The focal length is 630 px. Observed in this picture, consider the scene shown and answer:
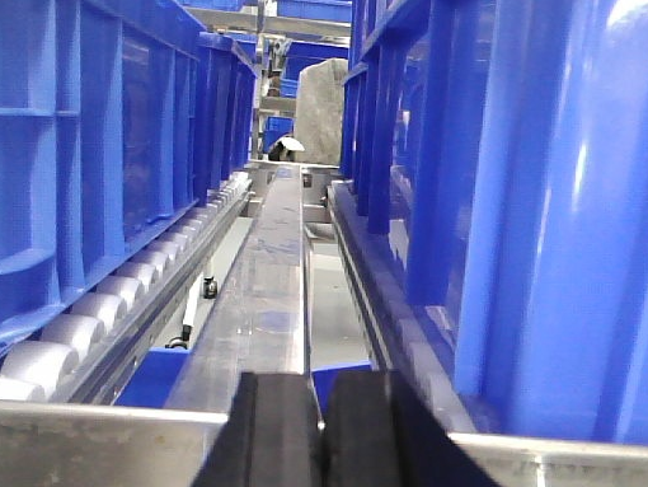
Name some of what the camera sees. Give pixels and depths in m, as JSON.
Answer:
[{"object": "glossy blue wall", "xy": [596, 173], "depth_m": 0.185}, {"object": "ribbed bin", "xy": [51, 150], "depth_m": 0.259}]

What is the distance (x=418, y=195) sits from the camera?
0.318 meters

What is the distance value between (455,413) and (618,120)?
0.379ft

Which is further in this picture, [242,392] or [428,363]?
[428,363]

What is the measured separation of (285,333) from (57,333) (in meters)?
0.118

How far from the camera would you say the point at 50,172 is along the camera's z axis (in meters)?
0.261

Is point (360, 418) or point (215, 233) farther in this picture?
point (215, 233)

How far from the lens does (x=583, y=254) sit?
19.1 centimetres

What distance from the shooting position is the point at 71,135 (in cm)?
28.0

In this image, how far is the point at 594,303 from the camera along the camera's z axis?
0.195 metres

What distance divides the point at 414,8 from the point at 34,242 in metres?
0.220

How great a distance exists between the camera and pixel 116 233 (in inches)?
14.30

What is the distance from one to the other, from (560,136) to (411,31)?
0.755 ft

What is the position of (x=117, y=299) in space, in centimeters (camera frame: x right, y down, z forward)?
(-11.5, 3.1, 35.0)

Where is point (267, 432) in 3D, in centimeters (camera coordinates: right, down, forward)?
(-0.8, 2.8, 9.3)

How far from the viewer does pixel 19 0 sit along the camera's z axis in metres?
0.231

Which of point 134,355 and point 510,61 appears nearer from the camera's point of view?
point 510,61

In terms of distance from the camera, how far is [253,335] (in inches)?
9.79
